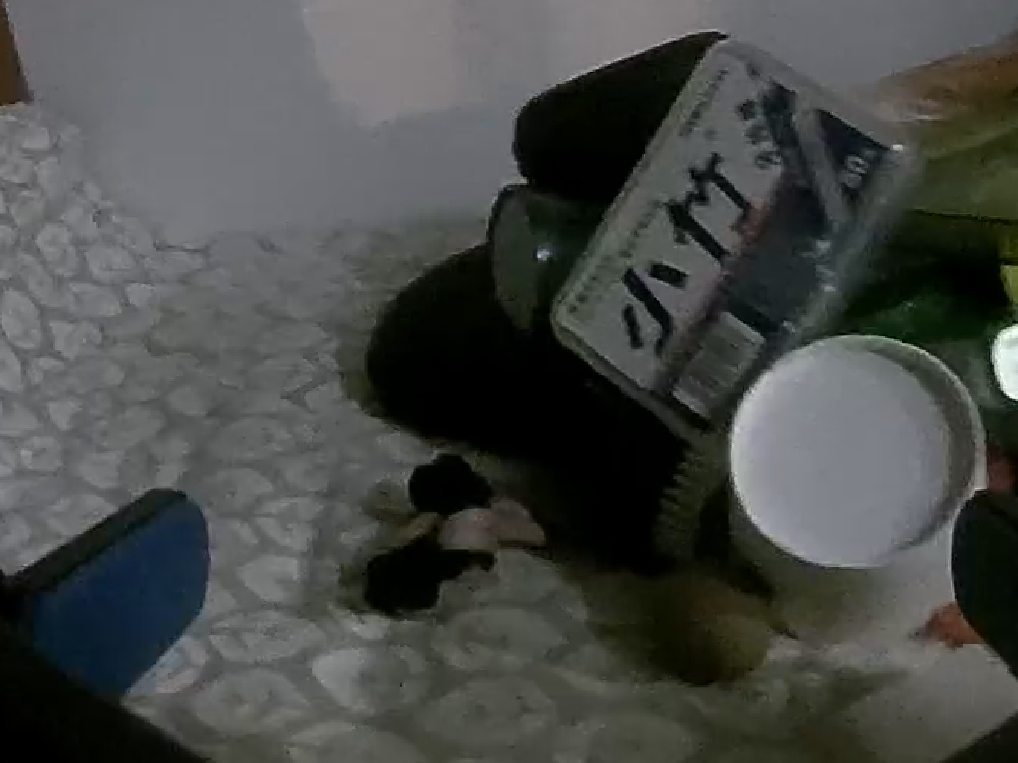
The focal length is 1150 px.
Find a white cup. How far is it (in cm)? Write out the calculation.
Position in the image: (856, 453)
Edge pixels: (856, 335), (856, 639)
Span in pixels = 639 - 335 = 304 px
Physical span: about 6.6 cm
Depth = focal length * physical span / span in pixels = 1150 * 6.6 / 304 = 25.0 cm
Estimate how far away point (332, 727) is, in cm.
22.7
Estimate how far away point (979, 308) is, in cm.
27.0
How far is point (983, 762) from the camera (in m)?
0.068
